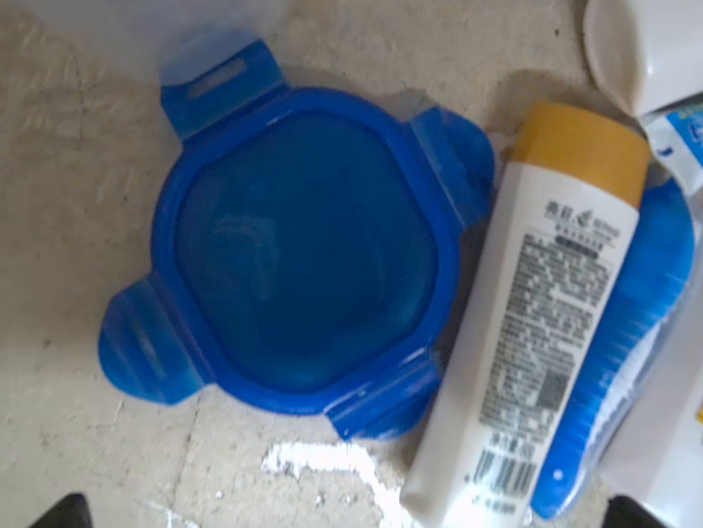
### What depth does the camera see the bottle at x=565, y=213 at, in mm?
around 141 millimeters

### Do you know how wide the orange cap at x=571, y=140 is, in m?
around 0.018 meters

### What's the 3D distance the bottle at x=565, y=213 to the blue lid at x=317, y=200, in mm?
around 69 millimeters

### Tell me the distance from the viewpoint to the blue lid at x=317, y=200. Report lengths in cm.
around 14.7 centimeters

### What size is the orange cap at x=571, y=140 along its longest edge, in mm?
around 37 millimeters

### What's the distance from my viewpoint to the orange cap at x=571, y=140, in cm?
around 14.3 centimeters

